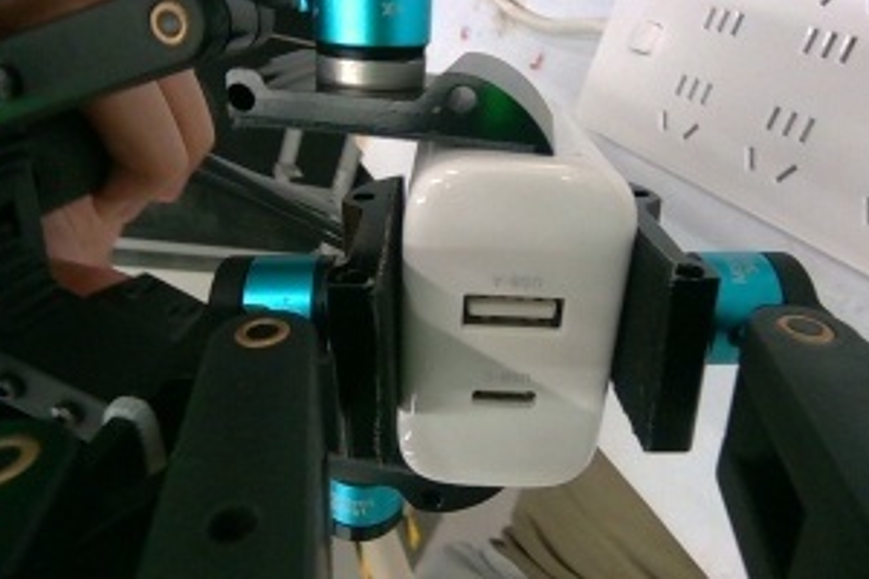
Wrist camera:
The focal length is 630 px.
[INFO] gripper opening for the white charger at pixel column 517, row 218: 3.2 centimeters.
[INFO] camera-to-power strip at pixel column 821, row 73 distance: 18.9 centimeters.
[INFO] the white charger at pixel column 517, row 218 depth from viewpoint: 8.8 centimeters.
